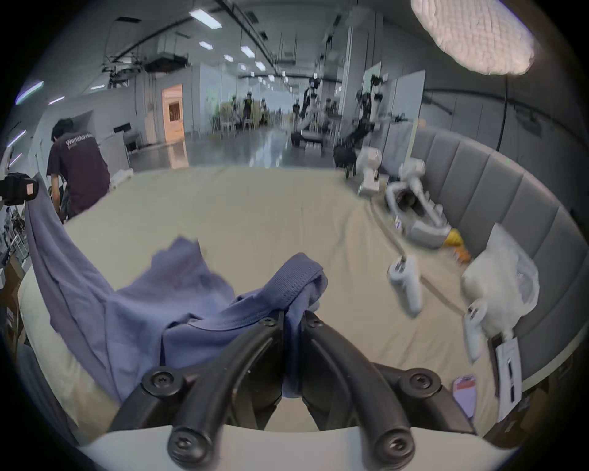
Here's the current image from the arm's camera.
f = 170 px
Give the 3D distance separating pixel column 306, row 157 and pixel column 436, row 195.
268.6cm
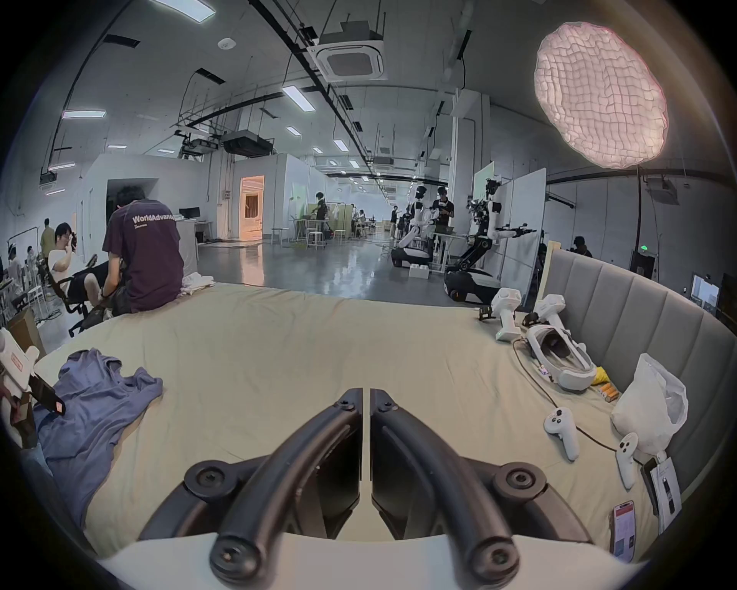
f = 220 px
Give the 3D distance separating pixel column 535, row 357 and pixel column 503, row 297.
25.0cm
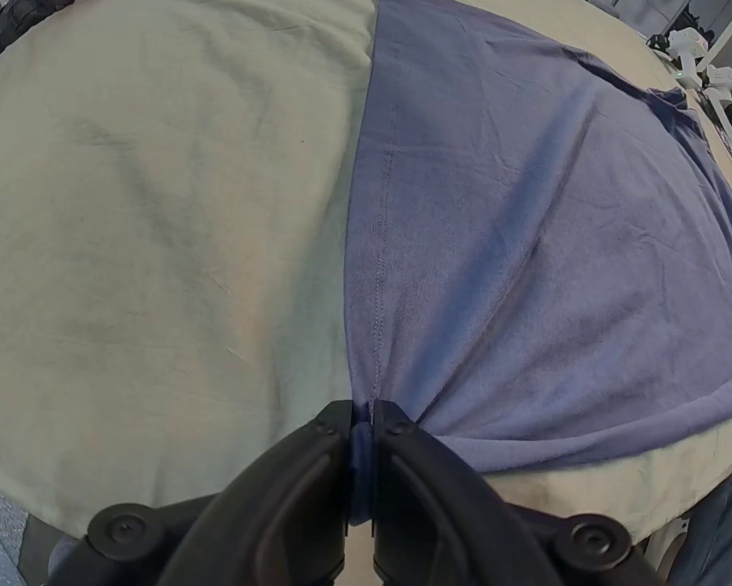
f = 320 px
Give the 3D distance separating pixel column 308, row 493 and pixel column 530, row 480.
14.1cm
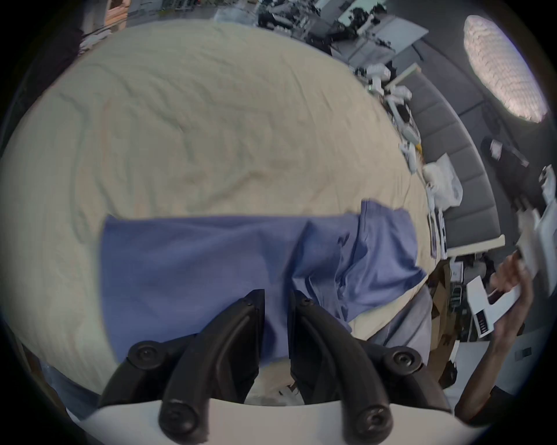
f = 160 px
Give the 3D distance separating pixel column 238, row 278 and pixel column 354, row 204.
20.7cm
